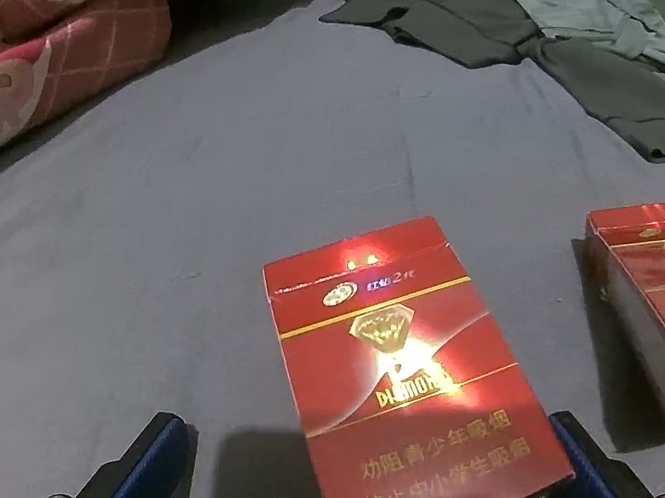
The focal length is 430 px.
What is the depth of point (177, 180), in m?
0.177
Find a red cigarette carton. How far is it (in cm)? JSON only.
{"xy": [427, 430], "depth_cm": 8.2}
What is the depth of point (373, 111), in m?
0.210
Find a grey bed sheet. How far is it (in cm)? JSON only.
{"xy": [82, 290], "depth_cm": 14.1}
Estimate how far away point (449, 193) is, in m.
0.170
